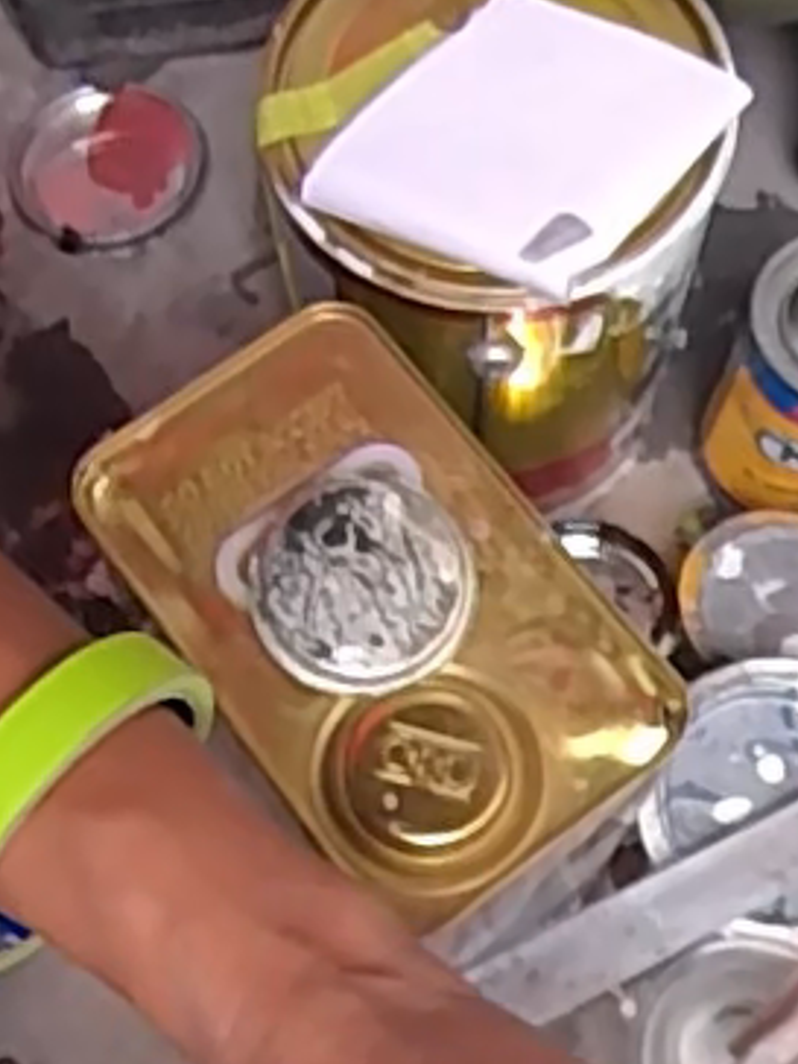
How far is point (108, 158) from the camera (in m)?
0.800
